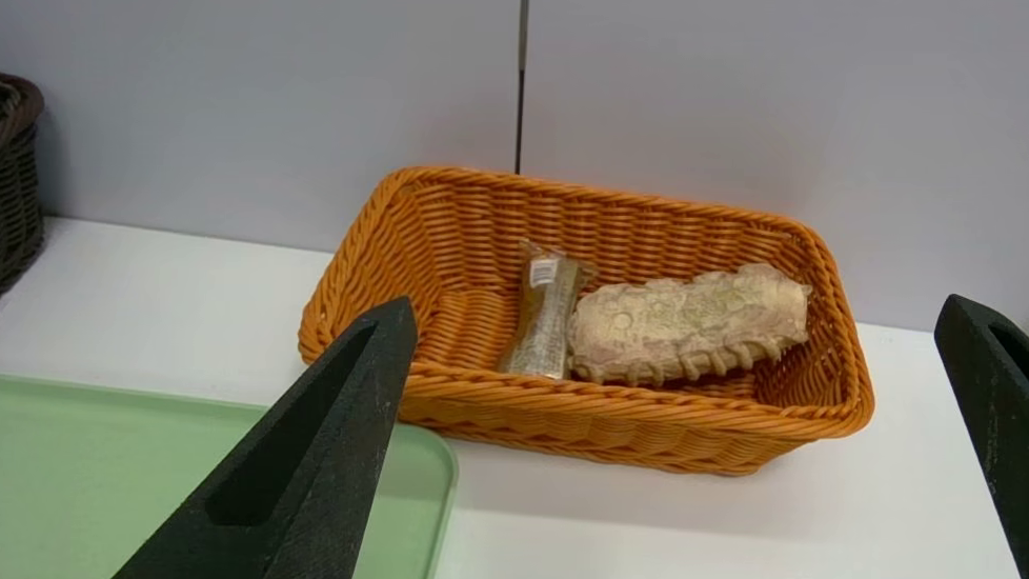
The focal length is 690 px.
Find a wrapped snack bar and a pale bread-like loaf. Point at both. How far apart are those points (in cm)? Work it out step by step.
Wrapped snack bar: pixel (543, 317), depth ≈ 41.4 cm
Pale bread-like loaf: pixel (687, 322), depth ≈ 41.6 cm
Offset across the image ≈ 8.7 cm
Depth offset = 41.6 - 41.4 = 0.2 cm
Total distance = √(offset across the image² + depth offset²) = √(8.7² + 0.2²) = 8.7 cm
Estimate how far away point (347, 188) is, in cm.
48.1
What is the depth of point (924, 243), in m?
0.49
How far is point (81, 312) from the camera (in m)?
0.45
